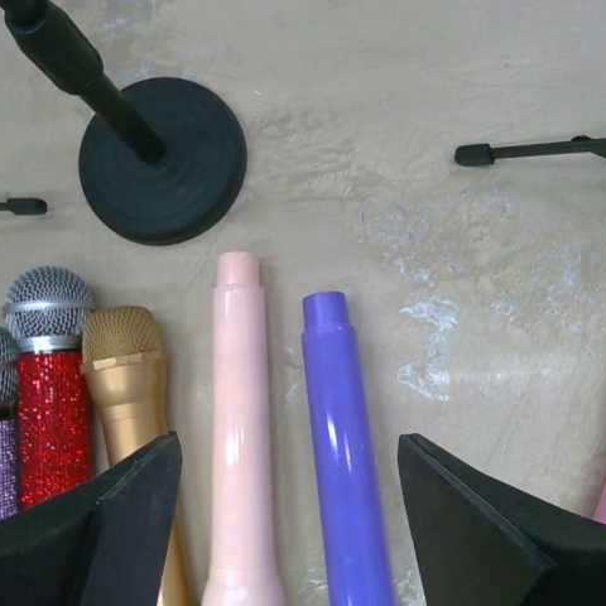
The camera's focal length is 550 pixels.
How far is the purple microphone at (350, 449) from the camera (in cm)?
29.5
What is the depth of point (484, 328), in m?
0.317
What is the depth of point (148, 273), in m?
0.351
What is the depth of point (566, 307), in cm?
31.1
